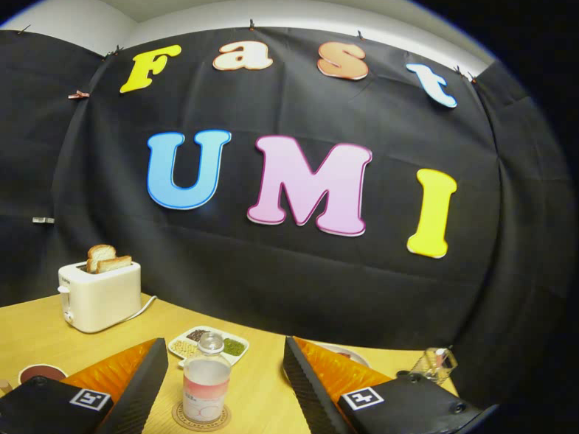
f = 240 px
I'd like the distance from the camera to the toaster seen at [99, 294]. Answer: 36.9 centimetres
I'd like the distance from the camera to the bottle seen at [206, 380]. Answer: 19.1 centimetres
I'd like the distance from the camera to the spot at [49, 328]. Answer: 28.2 centimetres
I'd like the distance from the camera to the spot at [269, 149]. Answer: 71.0 centimetres
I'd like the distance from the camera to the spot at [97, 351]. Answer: 29.6 centimetres
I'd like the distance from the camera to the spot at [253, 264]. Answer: 69.1 centimetres
